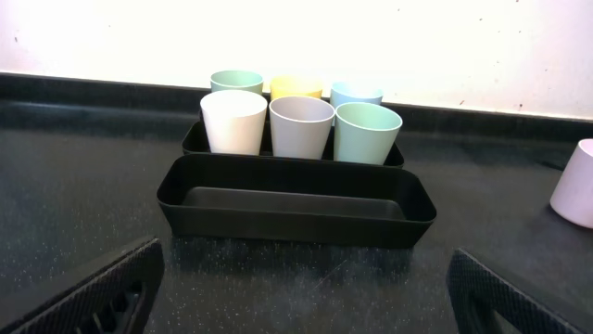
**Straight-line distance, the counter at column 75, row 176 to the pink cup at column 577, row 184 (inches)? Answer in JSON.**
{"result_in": 23}

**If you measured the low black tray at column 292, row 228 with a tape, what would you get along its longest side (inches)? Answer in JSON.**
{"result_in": 10}

